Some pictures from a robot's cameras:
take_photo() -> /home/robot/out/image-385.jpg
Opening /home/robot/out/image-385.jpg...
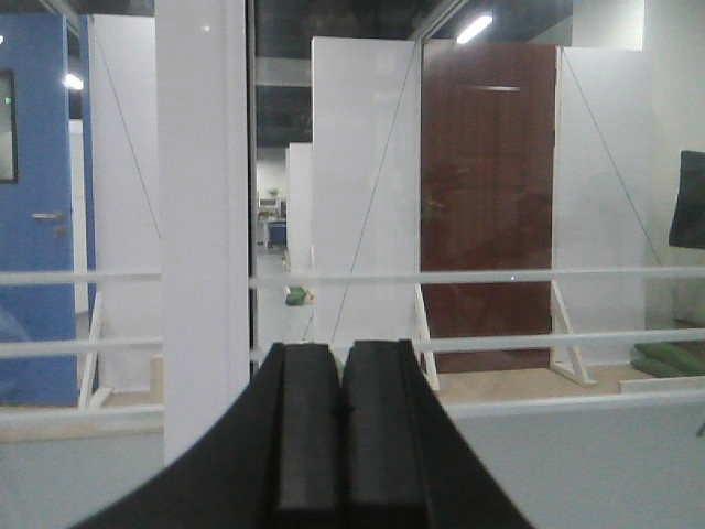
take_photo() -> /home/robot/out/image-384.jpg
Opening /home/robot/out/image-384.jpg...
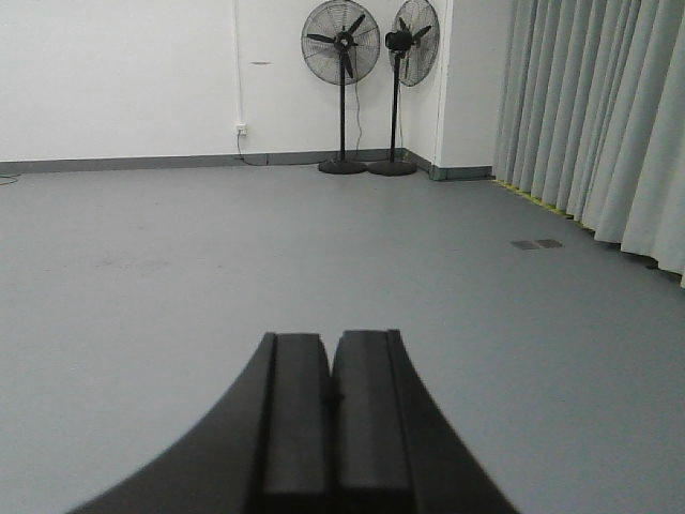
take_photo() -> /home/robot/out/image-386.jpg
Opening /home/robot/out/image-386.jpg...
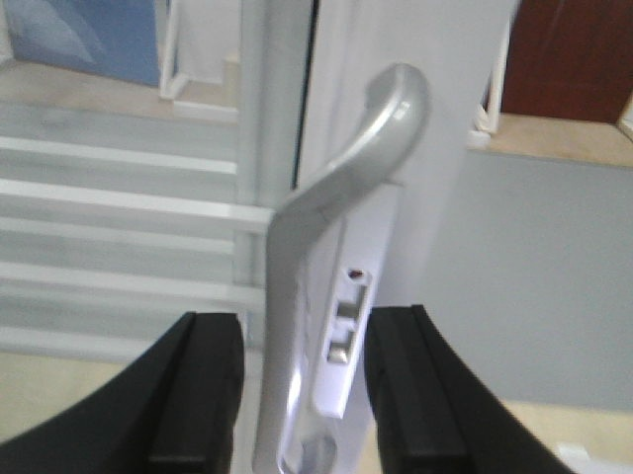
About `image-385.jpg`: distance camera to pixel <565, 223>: 24 inches
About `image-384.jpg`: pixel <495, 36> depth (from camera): 140 inches
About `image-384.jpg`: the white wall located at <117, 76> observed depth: 156 inches
